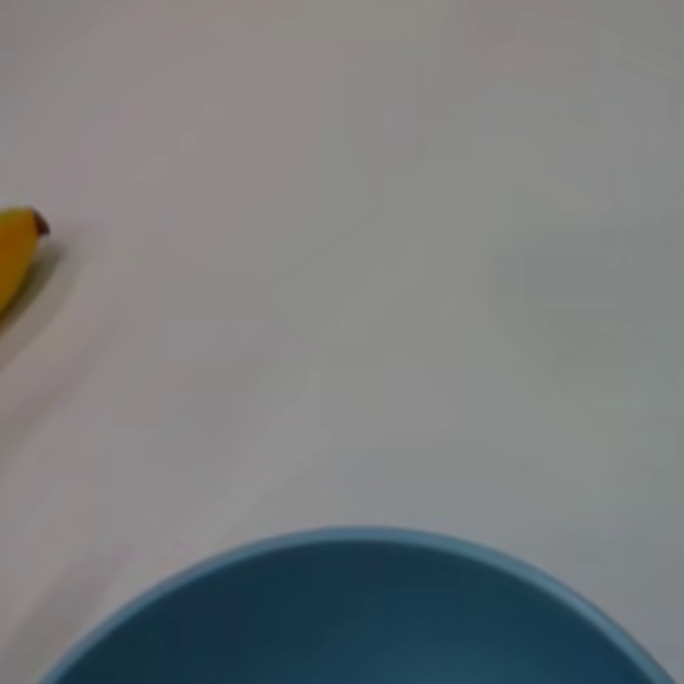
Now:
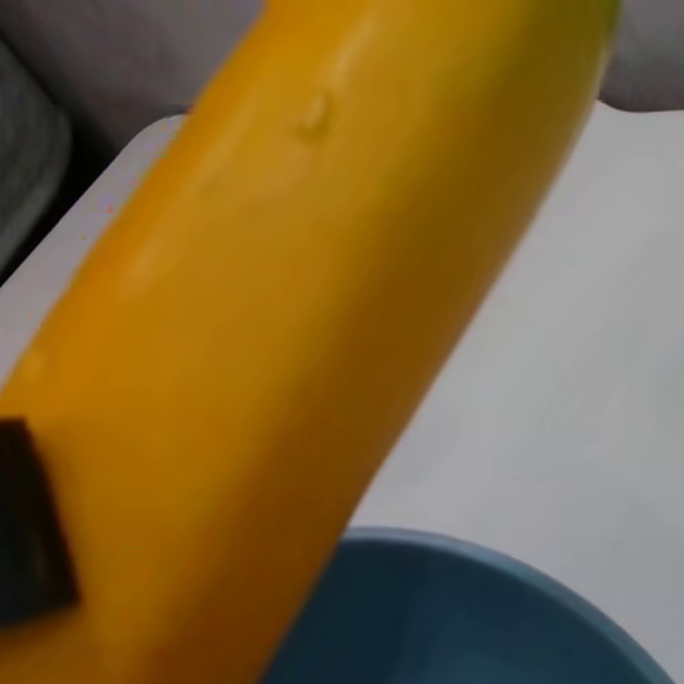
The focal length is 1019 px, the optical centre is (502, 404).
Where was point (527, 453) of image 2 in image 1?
[284, 170]
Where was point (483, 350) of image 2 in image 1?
[253, 67]
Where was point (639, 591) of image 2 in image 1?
[375, 304]
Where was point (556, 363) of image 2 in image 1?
[327, 86]
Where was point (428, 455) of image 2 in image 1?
[179, 164]
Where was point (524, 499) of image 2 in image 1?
[274, 213]
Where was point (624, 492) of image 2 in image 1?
[376, 213]
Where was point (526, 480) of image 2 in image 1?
[279, 196]
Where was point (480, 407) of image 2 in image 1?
[241, 123]
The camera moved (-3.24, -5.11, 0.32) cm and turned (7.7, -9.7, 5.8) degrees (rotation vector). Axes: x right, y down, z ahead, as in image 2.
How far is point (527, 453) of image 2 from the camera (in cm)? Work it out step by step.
Same point in image 1: (284, 170)
Lens distortion: small
With the camera's turn undone = (284, 170) rotated by (-7.7, 9.7, -5.8) degrees = (448, 328)
Parallax in y = 328 − 453 = -125 px
Pixels from centre = 328 − 404 = -76 px
Depth = (focal length × move down − pixels from centre × move ahead) / parallax = (1019 × (-5.11) − (-76) × 0.32) / (-125) = (-5207.09 − (-24.32)) / (-125) = -5182.77 / (-125) = 41.5 cm
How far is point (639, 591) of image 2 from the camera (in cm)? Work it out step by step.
Same point in image 1: (375, 304)
Lens distortion: small
With the camera's turn undone = (375, 304) rotated by (-7.7, 9.7, -5.8) degrees = (546, 446)
Parallax in y = 446 − 591 = -145 px
Pixels from centre = 446 − 404 = 42 px
Depth = (focal length × move down − pixels from centre × move ahead) / parallax = (1019 × (-5.11) − 42 × 0.32) / (-145) = (-5207.09 − 13.44) / (-145) = -5220.53 / (-145) = 36.0 cm
